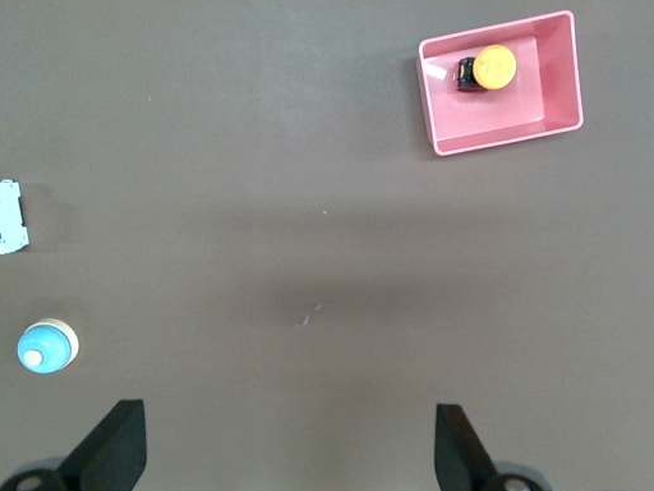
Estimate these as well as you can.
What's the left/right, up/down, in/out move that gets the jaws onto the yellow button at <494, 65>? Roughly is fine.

Shift 0.17 m right, 0.18 m up and 0.31 m forward.

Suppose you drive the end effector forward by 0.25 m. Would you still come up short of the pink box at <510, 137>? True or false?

true

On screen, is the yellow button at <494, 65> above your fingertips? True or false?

True.

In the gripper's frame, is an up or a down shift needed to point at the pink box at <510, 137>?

For pointing at the pink box at <510, 137>, the required vertical shift in gripper coordinates is up.

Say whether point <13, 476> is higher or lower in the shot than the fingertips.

In the shot, point <13, 476> appears lower than the fingertips.

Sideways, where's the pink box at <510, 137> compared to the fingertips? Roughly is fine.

Around 0.20 m right.

